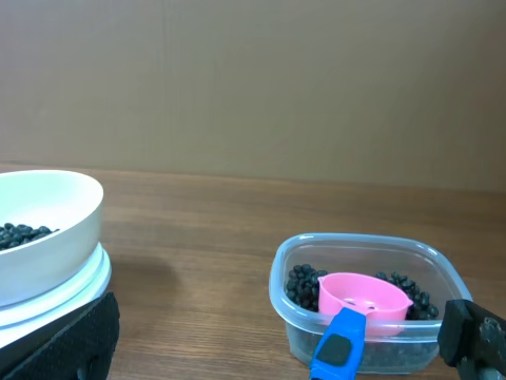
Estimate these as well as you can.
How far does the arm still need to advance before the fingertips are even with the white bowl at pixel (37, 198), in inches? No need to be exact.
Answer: The gripper's remaining advance to be level with the white bowl at pixel (37, 198) is 10 in.
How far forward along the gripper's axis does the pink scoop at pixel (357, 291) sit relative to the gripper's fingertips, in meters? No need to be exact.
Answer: The forward distance from the fingertips along the gripper's pointing direction to the pink scoop at pixel (357, 291) is 0.18 m.
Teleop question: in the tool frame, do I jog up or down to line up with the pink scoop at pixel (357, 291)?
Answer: In the gripper's frame, pointing straight at the pink scoop at pixel (357, 291) requires the gripper to move down.
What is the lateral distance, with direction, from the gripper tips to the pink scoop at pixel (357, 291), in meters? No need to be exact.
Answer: The left-right offset of the pink scoop at pixel (357, 291) with respect to the end effector is 0.07 m to the right.
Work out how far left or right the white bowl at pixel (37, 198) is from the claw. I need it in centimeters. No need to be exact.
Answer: Lining my fingers up with the white bowl at pixel (37, 198) takes a sideways move of 27 cm to the left.
